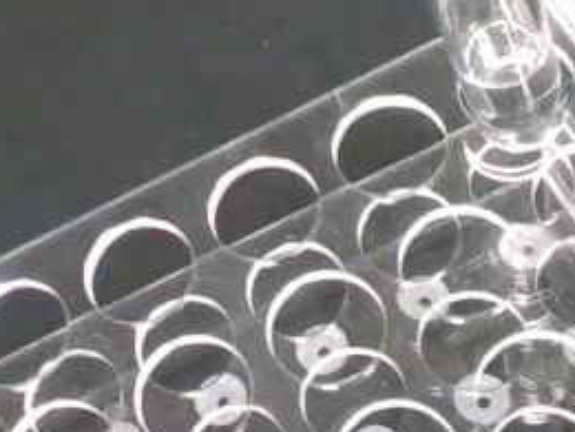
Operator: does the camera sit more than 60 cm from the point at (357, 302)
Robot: No.
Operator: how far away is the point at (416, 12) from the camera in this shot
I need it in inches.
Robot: 13.0 in.
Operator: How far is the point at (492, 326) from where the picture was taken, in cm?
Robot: 28.3 cm.
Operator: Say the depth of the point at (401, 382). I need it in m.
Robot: 0.281 m.
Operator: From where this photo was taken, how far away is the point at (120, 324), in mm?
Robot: 277 mm.
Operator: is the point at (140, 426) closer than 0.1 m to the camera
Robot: No.
